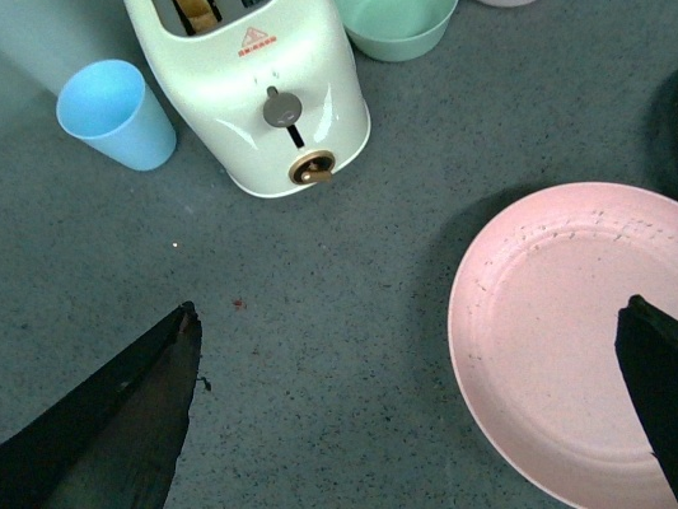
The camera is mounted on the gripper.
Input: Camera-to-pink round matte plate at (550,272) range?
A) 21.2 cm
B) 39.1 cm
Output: B
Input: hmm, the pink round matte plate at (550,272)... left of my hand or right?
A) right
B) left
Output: A
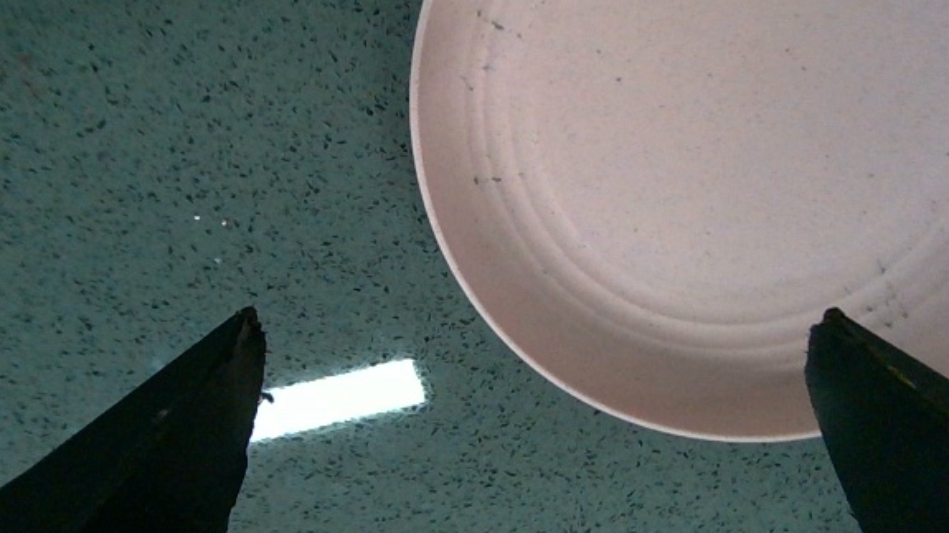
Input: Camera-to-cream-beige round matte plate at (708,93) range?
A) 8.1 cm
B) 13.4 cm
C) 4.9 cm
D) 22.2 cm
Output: D
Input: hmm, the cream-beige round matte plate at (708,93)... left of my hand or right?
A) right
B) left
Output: A
